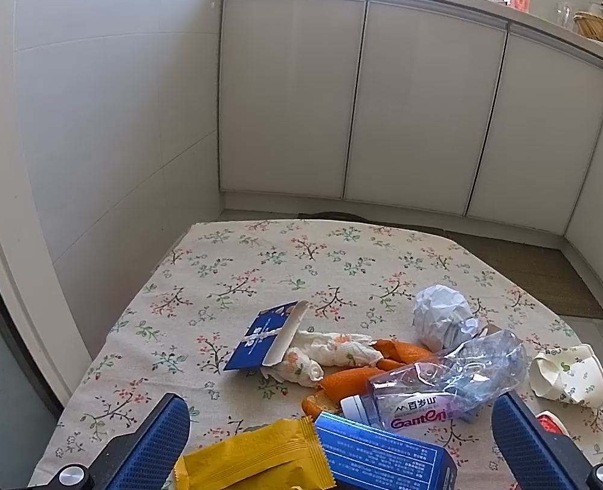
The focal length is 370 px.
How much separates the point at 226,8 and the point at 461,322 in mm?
1011

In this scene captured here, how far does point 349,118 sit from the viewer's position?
40.51 inches

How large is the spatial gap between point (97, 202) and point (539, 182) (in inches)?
47.49

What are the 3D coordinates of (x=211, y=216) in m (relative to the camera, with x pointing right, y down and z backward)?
(-0.283, -0.093, -1.154)

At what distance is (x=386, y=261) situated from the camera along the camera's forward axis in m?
0.527

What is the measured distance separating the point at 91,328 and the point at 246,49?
823mm

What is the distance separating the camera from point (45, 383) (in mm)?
293

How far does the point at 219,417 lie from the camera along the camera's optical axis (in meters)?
0.309

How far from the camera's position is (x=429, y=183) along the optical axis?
1.098 m

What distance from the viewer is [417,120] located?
3.289 feet

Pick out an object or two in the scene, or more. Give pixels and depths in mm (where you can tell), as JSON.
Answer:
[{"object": "crumpled floral paper cup", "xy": [570, 374], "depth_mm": 318}, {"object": "blue rectangular carton", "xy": [385, 465], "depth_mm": 234}, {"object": "floral-cloth table", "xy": [283, 262], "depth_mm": 515}, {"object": "white kitchen cabinets", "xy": [361, 105], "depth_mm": 1004}, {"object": "crushed clear plastic bottle", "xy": [446, 377]}]

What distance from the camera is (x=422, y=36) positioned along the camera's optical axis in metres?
0.876

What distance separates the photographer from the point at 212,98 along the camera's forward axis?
1.007 metres

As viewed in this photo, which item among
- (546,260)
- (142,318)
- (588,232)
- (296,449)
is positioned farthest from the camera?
(546,260)

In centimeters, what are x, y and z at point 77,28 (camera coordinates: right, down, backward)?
(-33.4, -32.8, -40.4)

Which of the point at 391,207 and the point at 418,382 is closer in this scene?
the point at 418,382

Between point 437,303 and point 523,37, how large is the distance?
936mm

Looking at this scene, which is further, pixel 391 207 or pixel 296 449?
pixel 391 207
